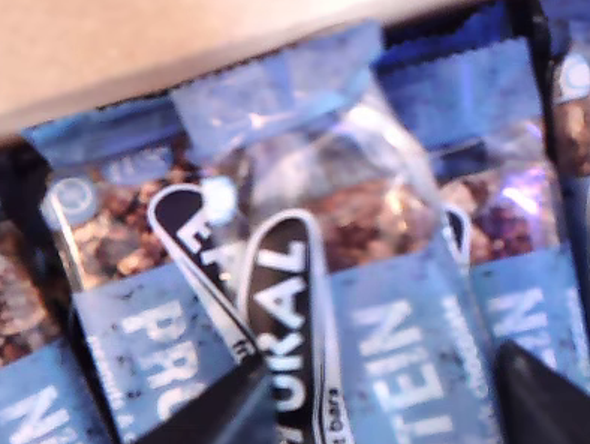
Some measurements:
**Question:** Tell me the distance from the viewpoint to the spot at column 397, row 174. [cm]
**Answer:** 11 cm

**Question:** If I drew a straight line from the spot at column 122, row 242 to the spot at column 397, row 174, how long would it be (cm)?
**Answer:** 5 cm

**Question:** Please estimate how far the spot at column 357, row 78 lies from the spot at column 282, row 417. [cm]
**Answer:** 6 cm

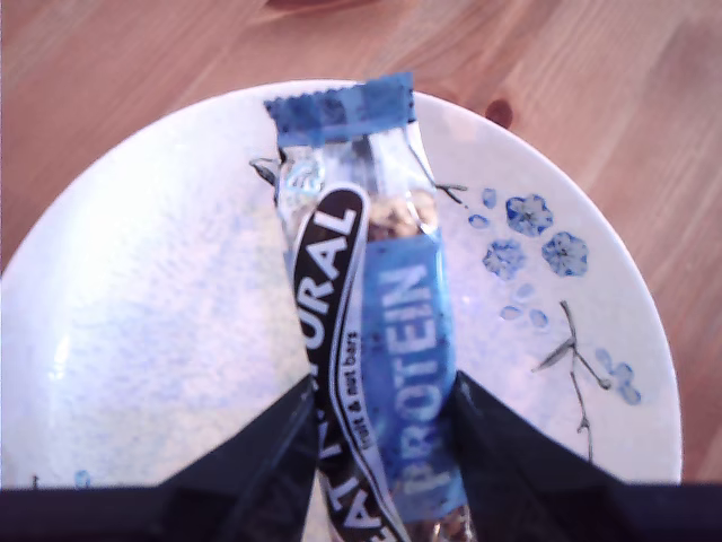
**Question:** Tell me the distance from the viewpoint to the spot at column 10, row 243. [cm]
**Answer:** 17 cm

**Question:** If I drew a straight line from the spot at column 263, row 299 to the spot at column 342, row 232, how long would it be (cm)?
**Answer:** 7 cm

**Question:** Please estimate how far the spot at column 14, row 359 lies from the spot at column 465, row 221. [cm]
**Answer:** 14 cm

